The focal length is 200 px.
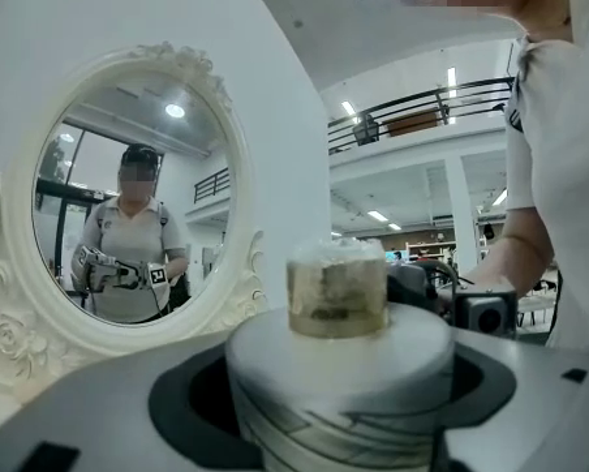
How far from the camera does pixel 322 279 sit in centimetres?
7.7

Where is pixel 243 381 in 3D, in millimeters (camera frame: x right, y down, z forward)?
(-21, 53, 65)

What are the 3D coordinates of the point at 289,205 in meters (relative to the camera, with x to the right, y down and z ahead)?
(-0.019, -0.116, 0.742)

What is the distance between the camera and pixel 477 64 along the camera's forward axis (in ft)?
5.539

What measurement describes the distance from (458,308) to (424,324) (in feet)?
0.277

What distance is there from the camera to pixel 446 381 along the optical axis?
2.04 inches

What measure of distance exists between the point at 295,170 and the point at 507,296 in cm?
79.6

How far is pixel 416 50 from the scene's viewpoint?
2.008 metres

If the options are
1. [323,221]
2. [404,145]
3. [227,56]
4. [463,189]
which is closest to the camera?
[227,56]

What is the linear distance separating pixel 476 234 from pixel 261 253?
8.292 ft

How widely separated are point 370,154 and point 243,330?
309.7 cm

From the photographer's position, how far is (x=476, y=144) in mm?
1744

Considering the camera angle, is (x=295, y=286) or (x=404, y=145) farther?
(x=404, y=145)

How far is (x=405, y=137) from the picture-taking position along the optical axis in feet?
7.594

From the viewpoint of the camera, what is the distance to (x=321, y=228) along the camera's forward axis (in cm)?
94.0

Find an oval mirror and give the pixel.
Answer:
[132,206]

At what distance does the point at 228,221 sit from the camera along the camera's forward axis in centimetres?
54.5

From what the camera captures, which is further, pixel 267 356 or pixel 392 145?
pixel 392 145
